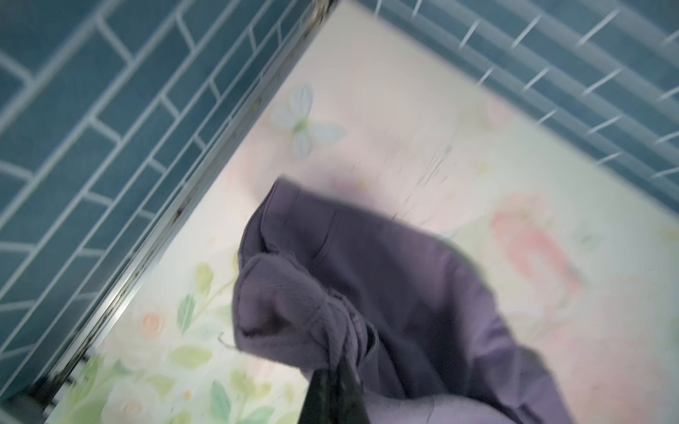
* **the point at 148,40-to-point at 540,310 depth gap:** 12.9 centimeters
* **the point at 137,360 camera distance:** 30.1 centimeters
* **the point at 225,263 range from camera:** 32.6 centimeters
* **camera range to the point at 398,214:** 35.7 centimeters
